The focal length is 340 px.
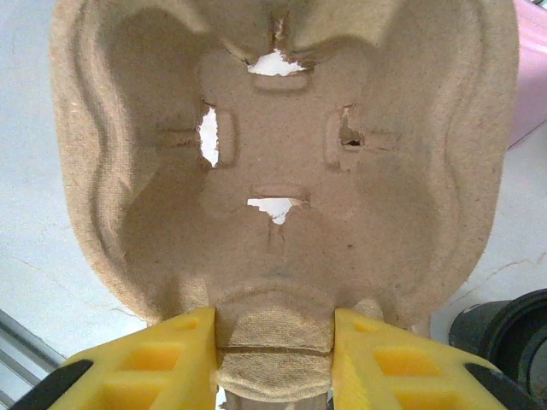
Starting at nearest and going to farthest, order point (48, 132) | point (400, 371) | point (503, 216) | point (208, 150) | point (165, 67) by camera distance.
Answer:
point (400, 371)
point (165, 67)
point (208, 150)
point (503, 216)
point (48, 132)

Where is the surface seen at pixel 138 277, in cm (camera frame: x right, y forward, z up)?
(-3.5, 8.7, -1.9)

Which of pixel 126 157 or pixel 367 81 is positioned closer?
pixel 126 157

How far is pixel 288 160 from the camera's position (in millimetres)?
118

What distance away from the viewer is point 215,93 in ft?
0.364

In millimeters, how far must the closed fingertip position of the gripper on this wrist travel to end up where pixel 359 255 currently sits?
32

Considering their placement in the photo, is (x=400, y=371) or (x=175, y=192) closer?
(x=400, y=371)

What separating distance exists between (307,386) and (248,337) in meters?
0.021

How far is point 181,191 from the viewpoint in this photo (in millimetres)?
104

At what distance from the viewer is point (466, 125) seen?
0.249 ft

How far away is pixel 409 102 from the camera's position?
0.090m

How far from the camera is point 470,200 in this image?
0.080m

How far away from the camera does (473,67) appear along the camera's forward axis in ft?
0.240

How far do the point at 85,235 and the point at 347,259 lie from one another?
0.233ft

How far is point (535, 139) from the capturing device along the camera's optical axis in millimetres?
290

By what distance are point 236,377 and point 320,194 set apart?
63 mm

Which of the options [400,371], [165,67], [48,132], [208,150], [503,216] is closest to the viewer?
[400,371]

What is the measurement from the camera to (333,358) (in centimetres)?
8.5

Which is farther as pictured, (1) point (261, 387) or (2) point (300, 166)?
(2) point (300, 166)

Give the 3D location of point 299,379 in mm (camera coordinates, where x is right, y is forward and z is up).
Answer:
(7, 87, -45)

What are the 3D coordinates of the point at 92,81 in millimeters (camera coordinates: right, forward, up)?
(-41, 75, 28)

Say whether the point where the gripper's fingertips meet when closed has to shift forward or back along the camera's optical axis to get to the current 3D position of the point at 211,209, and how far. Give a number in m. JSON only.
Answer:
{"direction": "forward", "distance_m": 0.020}

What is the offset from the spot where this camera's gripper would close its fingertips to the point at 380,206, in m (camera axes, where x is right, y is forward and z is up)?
(0.032, 0.010, 0.033)

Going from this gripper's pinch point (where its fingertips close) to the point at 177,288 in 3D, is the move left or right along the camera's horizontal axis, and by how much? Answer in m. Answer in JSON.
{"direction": "left", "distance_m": 0.028}

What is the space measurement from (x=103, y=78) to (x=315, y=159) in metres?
0.069

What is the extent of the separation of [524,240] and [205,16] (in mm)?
304
